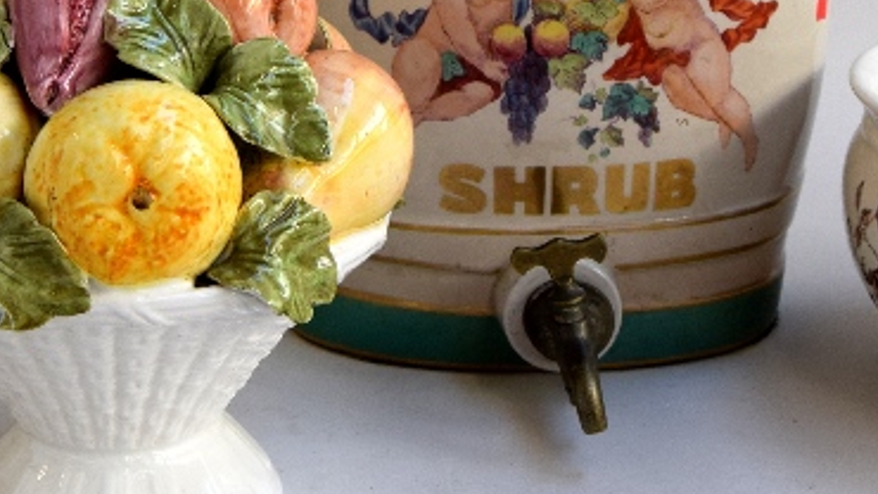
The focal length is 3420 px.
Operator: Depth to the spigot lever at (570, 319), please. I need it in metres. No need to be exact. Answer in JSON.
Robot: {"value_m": 1.29}
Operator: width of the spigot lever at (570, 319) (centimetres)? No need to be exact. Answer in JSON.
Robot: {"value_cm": 3}
